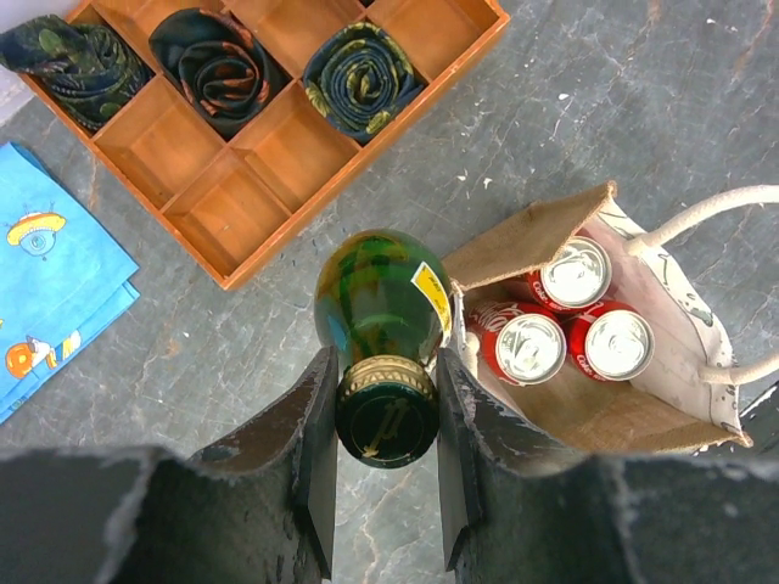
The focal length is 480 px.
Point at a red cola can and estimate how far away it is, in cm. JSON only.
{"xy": [520, 335], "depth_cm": 35.8}
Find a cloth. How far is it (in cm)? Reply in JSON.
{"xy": [85, 66], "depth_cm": 38.7}
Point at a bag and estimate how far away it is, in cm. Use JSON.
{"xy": [679, 406], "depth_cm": 38.3}
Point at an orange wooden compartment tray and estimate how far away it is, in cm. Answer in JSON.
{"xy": [234, 200], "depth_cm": 45.7}
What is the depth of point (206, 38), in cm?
39.2
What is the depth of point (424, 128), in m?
0.460
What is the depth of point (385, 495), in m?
0.483
